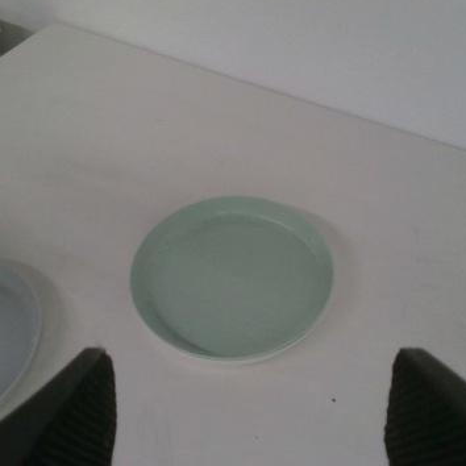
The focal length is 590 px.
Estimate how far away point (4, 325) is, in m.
0.539
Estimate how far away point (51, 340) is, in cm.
52.5
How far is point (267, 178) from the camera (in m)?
0.640
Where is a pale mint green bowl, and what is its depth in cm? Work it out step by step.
Location: (231, 274)
Opposite edges: (133, 267), (331, 289)
Size in the image = √((331 − 133)² + (289 − 267)²) = 199 px
Real size ≈ 18.3 cm
Distance from the camera = focal length × real size / size in the image = 590 × 18.3 / 199 = 54.3 cm
